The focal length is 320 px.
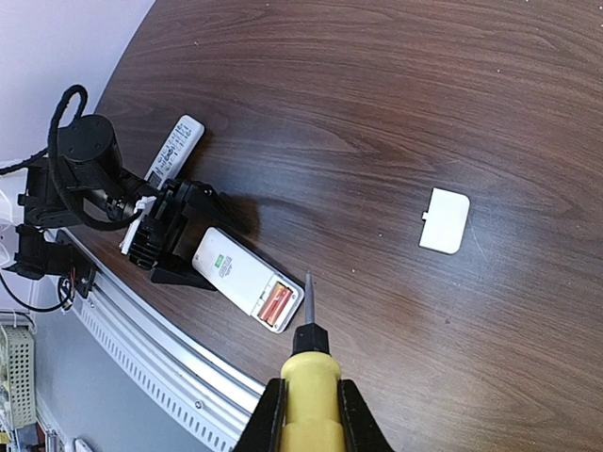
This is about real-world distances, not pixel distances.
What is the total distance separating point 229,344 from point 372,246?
0.195 metres

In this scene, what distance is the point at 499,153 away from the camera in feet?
0.856

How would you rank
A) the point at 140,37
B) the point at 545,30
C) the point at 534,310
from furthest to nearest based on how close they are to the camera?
the point at 140,37 > the point at 545,30 > the point at 534,310

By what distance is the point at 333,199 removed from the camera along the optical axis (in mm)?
322

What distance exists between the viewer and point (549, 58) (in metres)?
0.247

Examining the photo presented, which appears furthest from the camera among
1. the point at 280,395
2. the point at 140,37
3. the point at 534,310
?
the point at 140,37

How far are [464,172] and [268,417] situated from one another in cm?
27.6

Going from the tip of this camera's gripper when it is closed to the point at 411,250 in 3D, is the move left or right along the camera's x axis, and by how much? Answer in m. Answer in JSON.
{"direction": "right", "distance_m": 0.095}

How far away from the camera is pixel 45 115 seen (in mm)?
509

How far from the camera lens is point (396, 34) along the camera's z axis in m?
0.325

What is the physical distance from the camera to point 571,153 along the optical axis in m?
0.230

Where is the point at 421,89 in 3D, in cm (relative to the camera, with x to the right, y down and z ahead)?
(12.2, -14.2, 30.3)

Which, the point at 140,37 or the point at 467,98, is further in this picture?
the point at 140,37

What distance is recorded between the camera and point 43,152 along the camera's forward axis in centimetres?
27.7

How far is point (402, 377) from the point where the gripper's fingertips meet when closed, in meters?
0.211

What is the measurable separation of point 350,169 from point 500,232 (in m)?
0.161

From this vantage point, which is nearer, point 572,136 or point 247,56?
point 572,136

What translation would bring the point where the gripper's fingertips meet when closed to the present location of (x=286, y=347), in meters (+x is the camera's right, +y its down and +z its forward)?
(-0.021, 0.073, 0.221)

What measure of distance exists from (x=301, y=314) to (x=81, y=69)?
711mm

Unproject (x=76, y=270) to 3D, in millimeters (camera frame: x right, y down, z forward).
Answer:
(-424, 87, 482)

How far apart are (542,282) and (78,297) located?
0.694 m

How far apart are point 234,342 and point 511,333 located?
0.287m

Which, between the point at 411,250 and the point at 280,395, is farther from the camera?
the point at 411,250

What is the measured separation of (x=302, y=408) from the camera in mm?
72

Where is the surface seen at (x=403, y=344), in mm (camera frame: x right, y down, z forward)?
(89, 110, 270)

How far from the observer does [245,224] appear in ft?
1.174

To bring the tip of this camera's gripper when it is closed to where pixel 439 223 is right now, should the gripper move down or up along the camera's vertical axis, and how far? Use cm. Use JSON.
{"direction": "up", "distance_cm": 5.5}
